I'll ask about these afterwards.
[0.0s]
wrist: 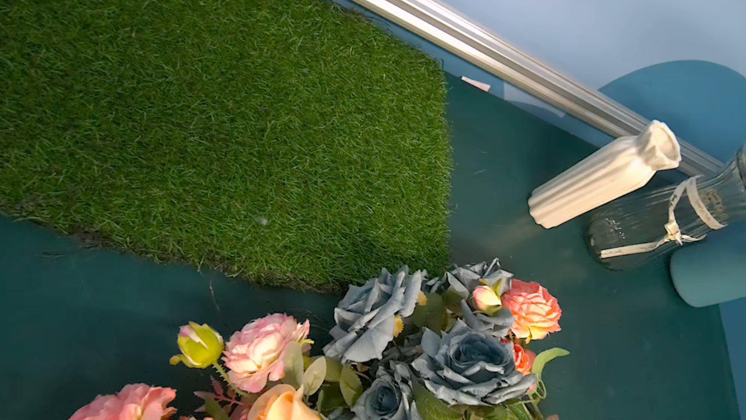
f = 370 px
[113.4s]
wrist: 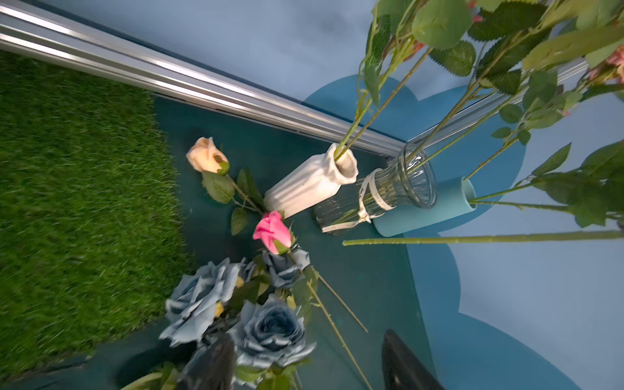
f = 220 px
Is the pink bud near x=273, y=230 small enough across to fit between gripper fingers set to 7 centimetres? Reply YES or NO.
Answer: YES
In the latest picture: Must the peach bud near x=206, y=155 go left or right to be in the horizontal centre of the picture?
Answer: right
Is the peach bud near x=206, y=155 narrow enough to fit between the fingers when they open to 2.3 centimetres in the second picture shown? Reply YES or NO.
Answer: NO
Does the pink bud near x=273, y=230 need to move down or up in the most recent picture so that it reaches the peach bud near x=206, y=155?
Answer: up
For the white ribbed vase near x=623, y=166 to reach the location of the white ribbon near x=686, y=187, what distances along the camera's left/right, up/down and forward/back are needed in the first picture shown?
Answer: 10.3 centimetres to the right, 1.5 centimetres down, 4.5 centimetres forward
